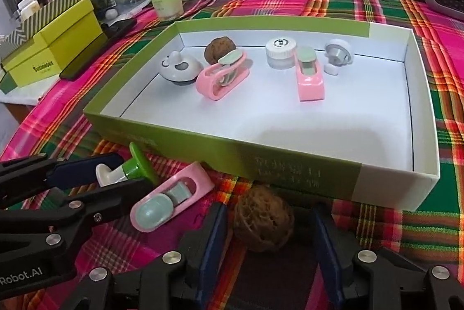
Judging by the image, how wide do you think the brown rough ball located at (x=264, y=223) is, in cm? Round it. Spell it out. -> three centimetres
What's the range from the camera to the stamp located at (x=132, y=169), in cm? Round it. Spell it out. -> thirteen centimetres
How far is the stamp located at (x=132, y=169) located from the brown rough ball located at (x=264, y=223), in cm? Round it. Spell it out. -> eight centimetres
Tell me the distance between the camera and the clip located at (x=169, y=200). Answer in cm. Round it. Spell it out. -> twelve centimetres
